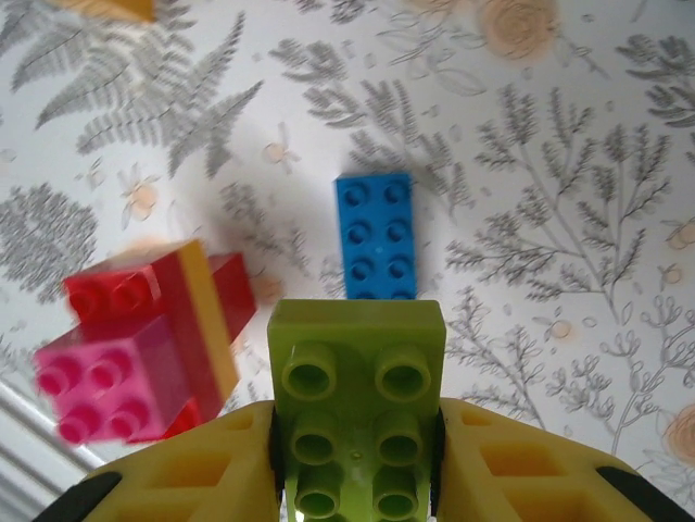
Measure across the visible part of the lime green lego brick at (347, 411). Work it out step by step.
Real span ≈ 3.1 cm
Edge pixels: (277, 411), (437, 411)
Apparent span = 437 − 277 = 160 px
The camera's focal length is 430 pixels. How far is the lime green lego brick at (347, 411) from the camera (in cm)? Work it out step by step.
Distance from the camera = focal length × real span ÷ apparent span = 430 × 3.1 ÷ 160 = 8.3 cm
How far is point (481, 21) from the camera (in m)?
0.172
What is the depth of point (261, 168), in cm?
19.5
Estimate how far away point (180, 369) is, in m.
0.137
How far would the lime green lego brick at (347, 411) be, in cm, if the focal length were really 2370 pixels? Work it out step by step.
Distance from the camera = focal length × real span ÷ apparent span = 2370 × 3.1 ÷ 160 = 45.9 cm
